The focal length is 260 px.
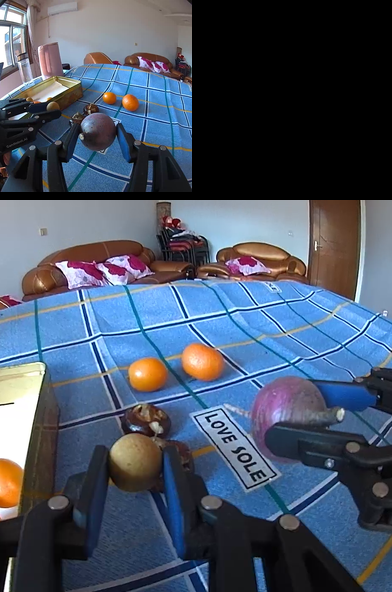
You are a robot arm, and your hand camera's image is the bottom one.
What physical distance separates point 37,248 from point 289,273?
3.201 meters

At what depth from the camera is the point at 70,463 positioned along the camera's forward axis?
18.3cm

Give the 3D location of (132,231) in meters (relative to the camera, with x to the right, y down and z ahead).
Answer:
(-0.831, -2.471, 3.252)

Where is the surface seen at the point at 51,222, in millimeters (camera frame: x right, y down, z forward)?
(-1462, -1937, 2040)

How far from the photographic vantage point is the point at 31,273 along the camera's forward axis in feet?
6.439

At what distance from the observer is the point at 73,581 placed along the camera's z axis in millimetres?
110

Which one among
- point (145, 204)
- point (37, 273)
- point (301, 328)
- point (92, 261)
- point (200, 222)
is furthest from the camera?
point (200, 222)

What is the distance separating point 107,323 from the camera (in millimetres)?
358

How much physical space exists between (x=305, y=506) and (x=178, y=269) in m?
3.414

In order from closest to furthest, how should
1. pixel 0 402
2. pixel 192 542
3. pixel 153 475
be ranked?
pixel 192 542 < pixel 153 475 < pixel 0 402

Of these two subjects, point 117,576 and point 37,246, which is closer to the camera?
point 117,576

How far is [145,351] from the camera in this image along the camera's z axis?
1.086 ft

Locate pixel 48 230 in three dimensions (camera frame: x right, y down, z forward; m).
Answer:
(-1.490, -1.825, 2.052)

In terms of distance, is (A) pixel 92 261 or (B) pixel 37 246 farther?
(A) pixel 92 261

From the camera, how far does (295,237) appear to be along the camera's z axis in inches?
131.25

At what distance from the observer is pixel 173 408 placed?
0.815 feet

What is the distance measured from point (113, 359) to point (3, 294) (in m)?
2.486

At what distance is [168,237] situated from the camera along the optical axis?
3478mm

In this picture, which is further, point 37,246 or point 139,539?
point 37,246

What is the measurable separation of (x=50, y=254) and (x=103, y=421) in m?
2.905

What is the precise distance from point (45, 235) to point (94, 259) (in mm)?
636

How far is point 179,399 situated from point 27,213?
9.392 feet

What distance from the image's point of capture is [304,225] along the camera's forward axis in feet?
10.401
